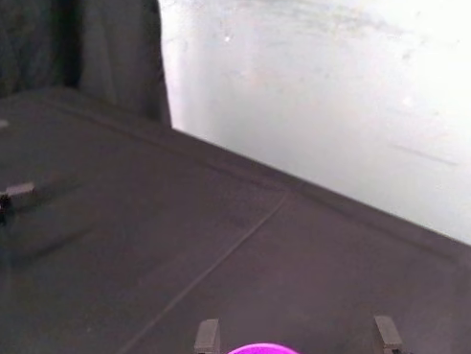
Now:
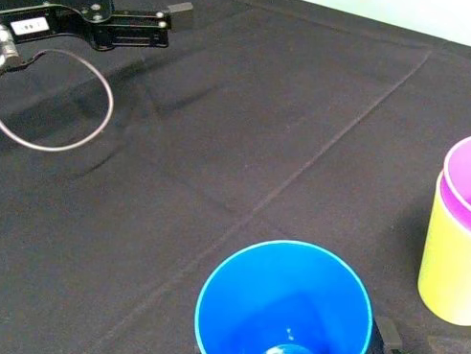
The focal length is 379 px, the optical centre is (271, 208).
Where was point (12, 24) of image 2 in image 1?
out of view
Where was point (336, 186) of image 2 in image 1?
[172, 351]
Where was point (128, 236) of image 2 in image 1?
out of view
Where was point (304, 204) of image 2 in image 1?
out of view
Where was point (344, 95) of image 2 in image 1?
[201, 242]
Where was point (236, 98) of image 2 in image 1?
[99, 246]
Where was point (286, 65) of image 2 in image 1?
[155, 208]
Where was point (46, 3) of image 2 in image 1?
out of view
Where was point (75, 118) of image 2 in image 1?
out of view
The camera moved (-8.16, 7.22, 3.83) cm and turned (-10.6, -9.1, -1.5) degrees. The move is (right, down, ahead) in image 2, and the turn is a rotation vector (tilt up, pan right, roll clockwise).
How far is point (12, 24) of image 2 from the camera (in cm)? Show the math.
Same point in image 1: out of view, so can't triangulate
Estimated depth ≈ 24.8 cm
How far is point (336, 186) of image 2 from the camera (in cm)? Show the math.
Same point in image 1: (172, 351)
Lens distortion: small
Corrected for the turn = (172, 351) rotated by (10.6, 9.1, 1.5) degrees = (235, 271)
Parallax in x = 235 - 336 = -101 px
Pixels from centre = 235 - 271 = -36 px
Depth = (focal length * move right - pixels from centre * move ahead) / parallax = (379 * (-8.16) - (-36) * 3.83) / (-101) = (-3092.64 - (-137.88)) / (-101) = -2954.76 / (-101) = 29.3 cm
